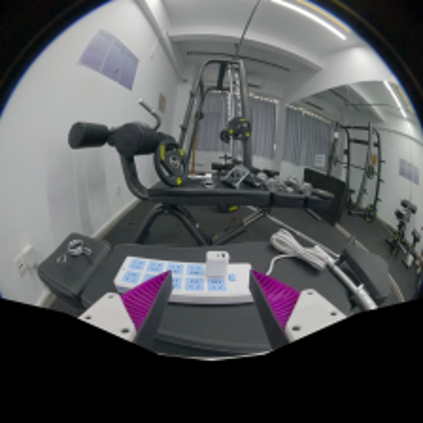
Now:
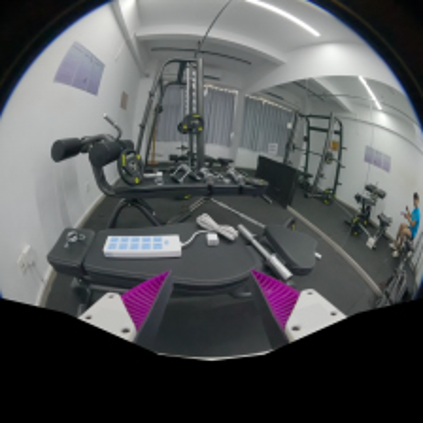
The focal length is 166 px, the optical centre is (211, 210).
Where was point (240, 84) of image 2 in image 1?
[281, 92]
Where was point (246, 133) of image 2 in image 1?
[289, 145]
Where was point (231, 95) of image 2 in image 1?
[272, 105]
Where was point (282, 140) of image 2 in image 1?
[324, 154]
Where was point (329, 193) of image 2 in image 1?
[371, 210]
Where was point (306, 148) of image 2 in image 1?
[347, 161]
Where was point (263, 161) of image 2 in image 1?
[309, 175]
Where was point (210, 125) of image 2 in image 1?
[253, 136]
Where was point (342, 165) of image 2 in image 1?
[382, 179]
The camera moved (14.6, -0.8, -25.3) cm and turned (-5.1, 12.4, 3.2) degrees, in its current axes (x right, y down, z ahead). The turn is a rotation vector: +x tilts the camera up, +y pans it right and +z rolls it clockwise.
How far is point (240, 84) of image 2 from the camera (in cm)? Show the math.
Same point in image 1: (281, 92)
Lens distortion: too large to triangulate
Estimated depth ≈ 360.9 cm
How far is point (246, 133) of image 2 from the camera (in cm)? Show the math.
Same point in image 1: (289, 145)
Lens distortion: too large to triangulate
Estimated depth ≈ 464.4 cm
